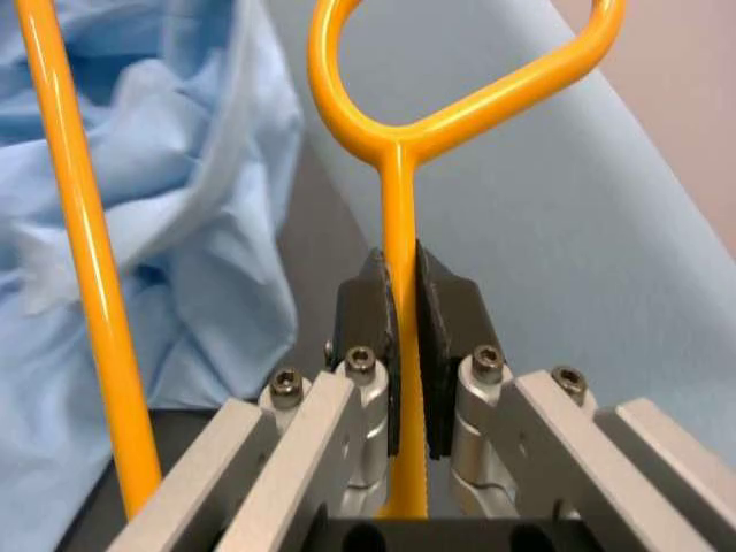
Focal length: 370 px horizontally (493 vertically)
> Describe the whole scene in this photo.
A gripper with black pads and metallic linkages holds a glossy orange piece that branches into a curved shape at the top. Another orange rod slants along the left side in front of crumpled light blue fabric. A smooth grey-blue surface fills much of the right side.
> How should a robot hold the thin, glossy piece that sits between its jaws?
Grip the straight section firmly from both sides.
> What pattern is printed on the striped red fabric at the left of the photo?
The fabric at the left isn't striped red; it is plain light blue.
> Find the distance between the orange stem at (x=399, y=229) and the camera. Measure in m. Answer in a sentence.
The distance between the camera and the orange stem at (x=399, y=229) comes out to 0.132 m.
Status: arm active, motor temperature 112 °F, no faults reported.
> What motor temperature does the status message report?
112 °F
